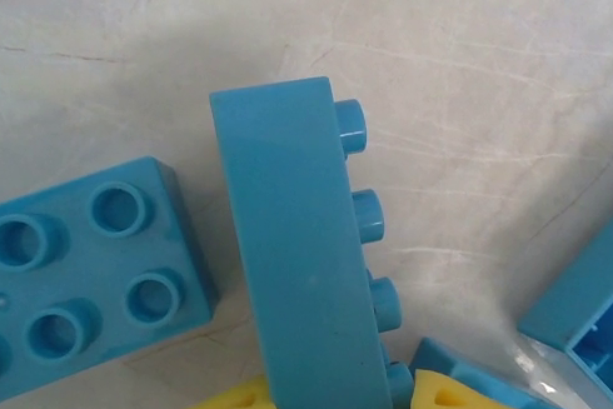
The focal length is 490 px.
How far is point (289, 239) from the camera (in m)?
0.074
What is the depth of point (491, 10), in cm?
11.6
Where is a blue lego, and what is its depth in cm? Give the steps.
Pixel: (80, 273)
Endpoints: (26, 197), (86, 367)
Size in pixels = √((86 - 26)² + (367 - 197)²) = 180 px
True size ≈ 3.0 cm
Depth = focal length × true size / size in pixels = 490 × 3.0 / 180 = 8.2 cm
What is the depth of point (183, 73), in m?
0.104
